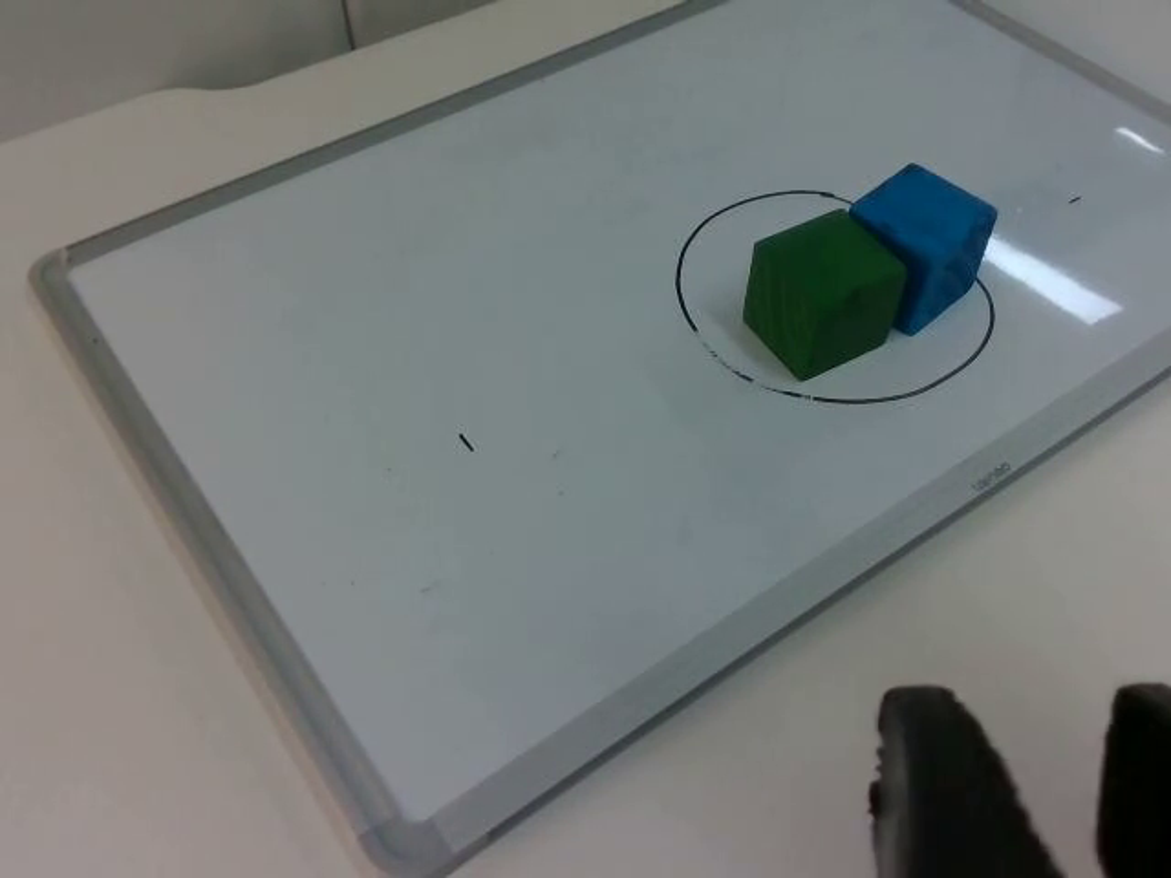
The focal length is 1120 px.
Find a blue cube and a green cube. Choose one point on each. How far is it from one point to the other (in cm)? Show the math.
Blue cube: at (937, 227), depth ~ 50.8 cm
Green cube: at (827, 284), depth ~ 48.7 cm
Gap in the image plane ~ 6.0 cm
Depth gap = 50.8 - 48.7 = 2.1 cm
Distance = sqrt(gap in the image plane**2 + depth gap**2) = sqrt(6.0**2 + 2.1**2) = 6.4 cm
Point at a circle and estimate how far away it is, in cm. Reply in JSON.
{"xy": [908, 366], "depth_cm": 52.5}
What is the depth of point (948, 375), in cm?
52.2
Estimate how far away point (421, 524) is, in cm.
47.1
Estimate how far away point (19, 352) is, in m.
0.545
